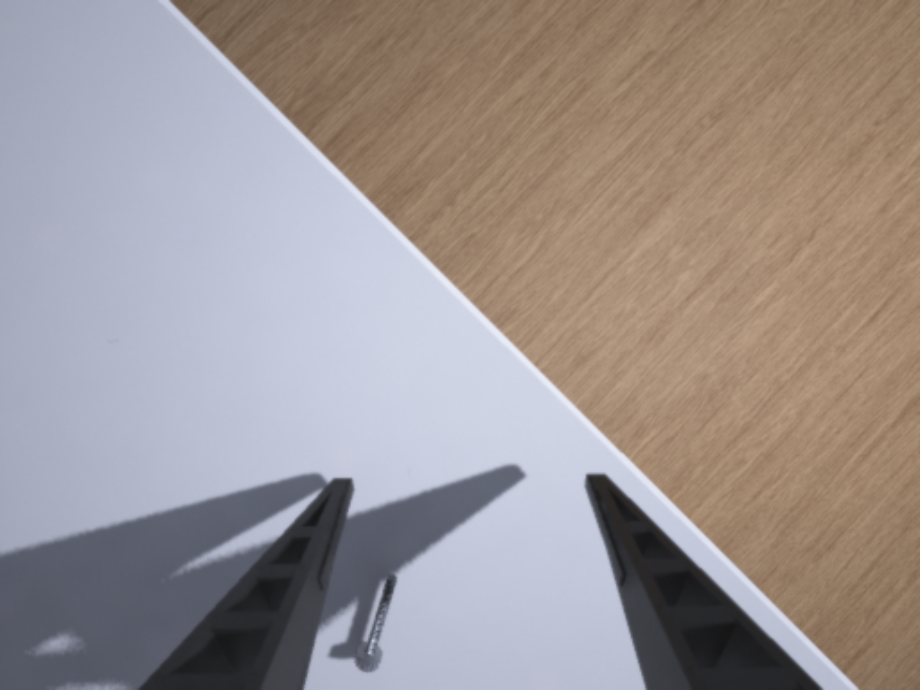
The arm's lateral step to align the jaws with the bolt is 3 cm to the left.
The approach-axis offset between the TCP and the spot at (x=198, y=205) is 3 cm.
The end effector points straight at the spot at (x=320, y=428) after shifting 4 cm to the left and 1 cm up.
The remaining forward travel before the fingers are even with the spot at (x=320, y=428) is 1 cm.
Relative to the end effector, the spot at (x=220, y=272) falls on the left.
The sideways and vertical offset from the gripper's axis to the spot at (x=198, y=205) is 7 cm to the left and 6 cm up.
